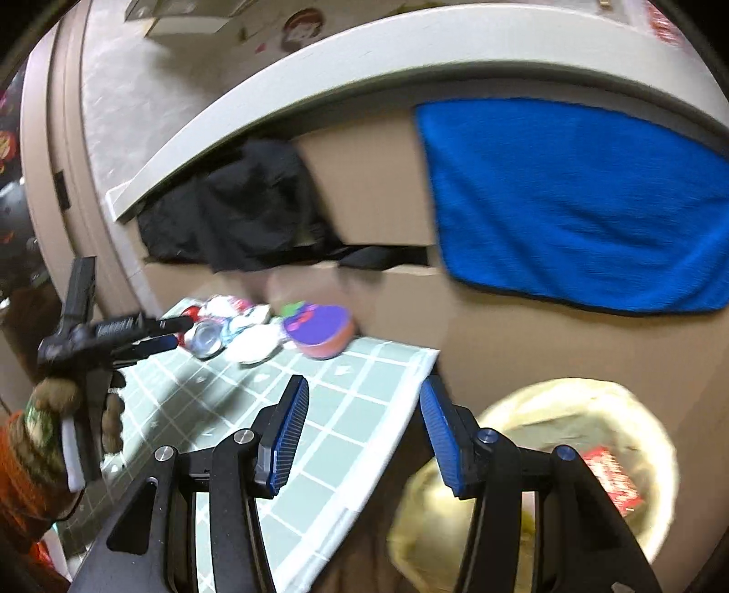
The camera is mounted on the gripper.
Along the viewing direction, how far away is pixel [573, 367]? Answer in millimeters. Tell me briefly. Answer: Roughly 236 millimetres.
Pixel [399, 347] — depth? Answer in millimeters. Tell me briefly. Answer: The depth is 324 millimetres.
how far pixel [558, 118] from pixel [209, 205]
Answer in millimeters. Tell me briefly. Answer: About 432 millimetres.
